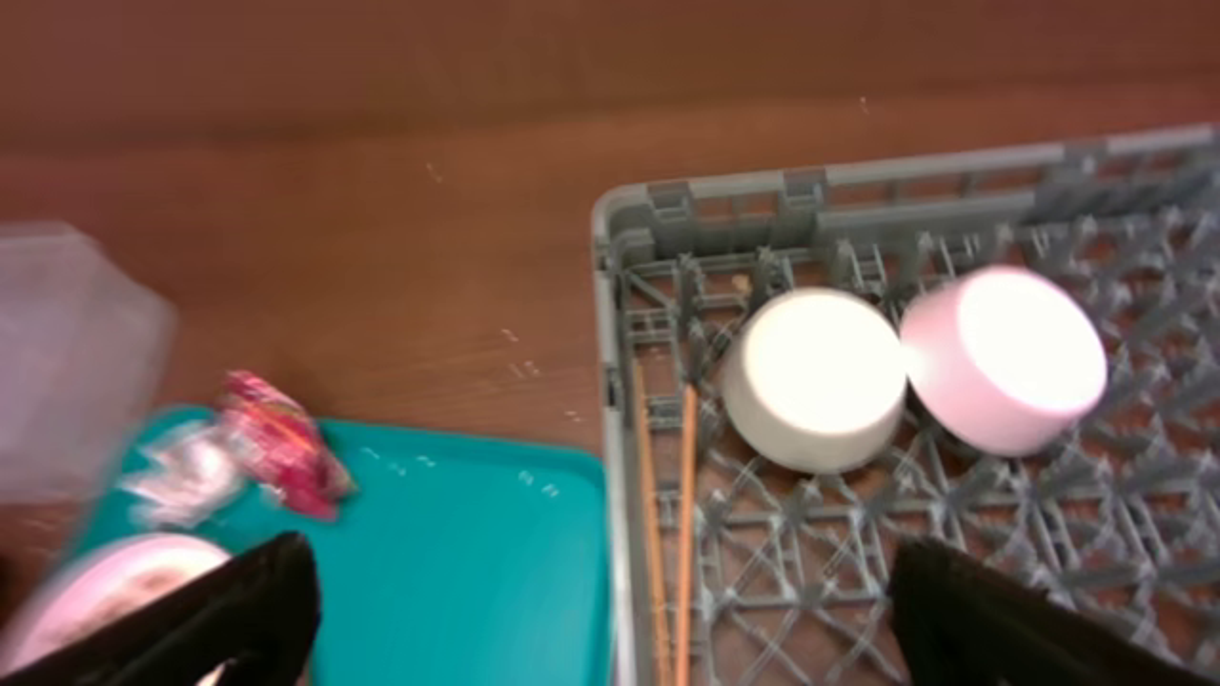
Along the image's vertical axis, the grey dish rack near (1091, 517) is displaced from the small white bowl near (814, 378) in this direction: down.
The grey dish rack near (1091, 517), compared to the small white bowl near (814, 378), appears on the right side in the image.
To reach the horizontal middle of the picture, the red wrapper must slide right.
